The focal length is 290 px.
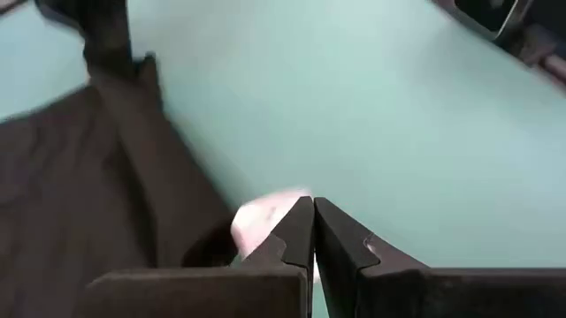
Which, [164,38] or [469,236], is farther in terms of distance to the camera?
[164,38]

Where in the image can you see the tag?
[263,220]

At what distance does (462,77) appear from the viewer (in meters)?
0.18

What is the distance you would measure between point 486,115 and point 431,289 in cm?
16.7

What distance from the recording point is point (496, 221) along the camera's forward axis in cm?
13.7

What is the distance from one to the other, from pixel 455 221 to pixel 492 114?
0.228 ft

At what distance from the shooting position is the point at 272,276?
3.5 cm

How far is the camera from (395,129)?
176mm

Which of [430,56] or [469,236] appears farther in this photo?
[430,56]

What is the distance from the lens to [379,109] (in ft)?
0.61

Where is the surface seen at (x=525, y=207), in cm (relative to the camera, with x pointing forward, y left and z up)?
(13.6, -11.6, -2.2)

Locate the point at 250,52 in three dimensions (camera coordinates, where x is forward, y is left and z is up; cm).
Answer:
(25.3, 3.1, 9.6)

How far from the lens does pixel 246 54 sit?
25.3 cm

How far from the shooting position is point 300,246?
68 millimetres

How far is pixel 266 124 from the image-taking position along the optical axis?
20.7 cm

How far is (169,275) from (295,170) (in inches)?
5.82

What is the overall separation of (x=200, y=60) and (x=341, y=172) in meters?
0.18

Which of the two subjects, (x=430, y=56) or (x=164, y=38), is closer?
(x=430, y=56)
